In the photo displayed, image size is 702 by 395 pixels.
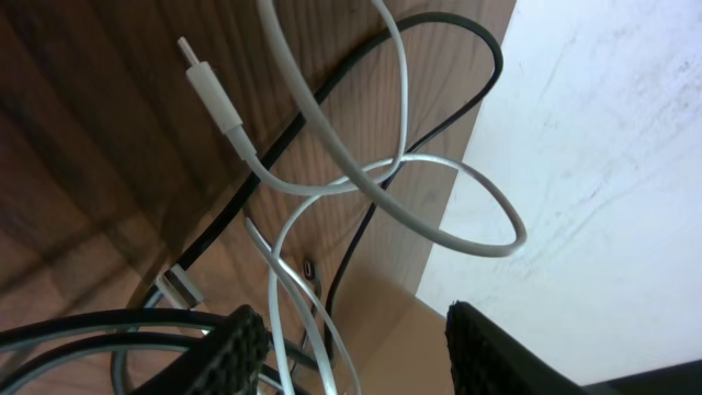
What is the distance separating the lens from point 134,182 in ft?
0.32

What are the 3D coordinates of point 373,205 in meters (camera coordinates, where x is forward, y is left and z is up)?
(0.263, -0.014, -0.006)

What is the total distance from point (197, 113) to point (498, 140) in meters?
0.36

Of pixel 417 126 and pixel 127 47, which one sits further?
pixel 417 126

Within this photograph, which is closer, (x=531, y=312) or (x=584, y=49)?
(x=584, y=49)

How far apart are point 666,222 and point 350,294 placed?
0.31 meters

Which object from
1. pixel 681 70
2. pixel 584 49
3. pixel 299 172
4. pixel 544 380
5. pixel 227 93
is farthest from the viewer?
pixel 584 49

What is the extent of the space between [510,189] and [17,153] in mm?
448

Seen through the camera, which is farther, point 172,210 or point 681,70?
point 681,70

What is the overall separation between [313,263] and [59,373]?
13.9 cm

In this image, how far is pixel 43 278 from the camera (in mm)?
92

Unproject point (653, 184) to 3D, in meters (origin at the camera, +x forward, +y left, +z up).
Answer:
(0.320, -0.272, 0.012)

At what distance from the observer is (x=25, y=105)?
0.228 feet

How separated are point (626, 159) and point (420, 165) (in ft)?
0.62

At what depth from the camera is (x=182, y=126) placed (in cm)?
10.0

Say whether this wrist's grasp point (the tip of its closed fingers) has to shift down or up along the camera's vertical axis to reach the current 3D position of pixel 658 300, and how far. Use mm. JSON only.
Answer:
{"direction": "down", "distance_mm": 85}

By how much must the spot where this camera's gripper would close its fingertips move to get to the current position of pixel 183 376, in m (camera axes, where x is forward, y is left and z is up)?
(-0.036, 0.028, 0.004)

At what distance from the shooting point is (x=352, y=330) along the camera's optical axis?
1.545 feet

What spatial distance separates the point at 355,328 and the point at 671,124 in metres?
0.40

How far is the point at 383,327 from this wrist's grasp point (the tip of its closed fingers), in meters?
0.66

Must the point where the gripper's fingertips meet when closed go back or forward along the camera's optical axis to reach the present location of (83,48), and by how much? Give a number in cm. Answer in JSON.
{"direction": "back", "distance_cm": 2.3}

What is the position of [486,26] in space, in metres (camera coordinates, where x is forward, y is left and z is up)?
(0.257, -0.096, 0.124)

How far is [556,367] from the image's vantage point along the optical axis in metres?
0.68

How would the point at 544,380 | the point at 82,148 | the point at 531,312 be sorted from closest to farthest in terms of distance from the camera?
the point at 544,380 → the point at 82,148 → the point at 531,312

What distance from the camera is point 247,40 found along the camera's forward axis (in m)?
0.10

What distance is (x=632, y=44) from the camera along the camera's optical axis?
258mm

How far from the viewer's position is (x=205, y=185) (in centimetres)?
12.0
